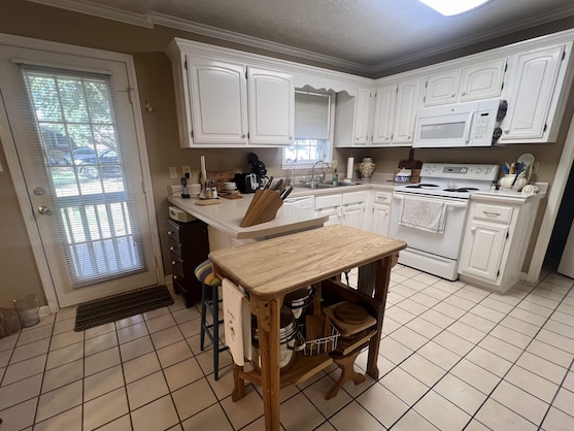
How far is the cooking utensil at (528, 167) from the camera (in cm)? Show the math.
Endpoints: (520, 156), (531, 179)
Physical size ≈ 25.6 cm
Apparent size = √((531 - 520)² + (179 - 156)²) = 25 px
Focal length ≈ 260 px
Distance = focal length · physical size / apparent size = 260 · 25.6 / 25 = 266.2 cm
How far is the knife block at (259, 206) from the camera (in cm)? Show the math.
Endpoints: (240, 226), (280, 192)
Physical size ≈ 31.7 cm
Apparent size = √((280 - 240)² + (226 - 192)²) = 52 px
Distance = focal length · physical size / apparent size = 260 · 31.7 / 52 = 158.5 cm
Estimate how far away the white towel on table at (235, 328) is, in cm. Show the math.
Endpoints: (234, 284), (238, 366)
Physical size ≈ 36.6 cm
Apparent size = √((238 - 234)² + (366 - 284)²) = 82 px
Distance = focal length · physical size / apparent size = 260 · 36.6 / 82 = 116.0 cm
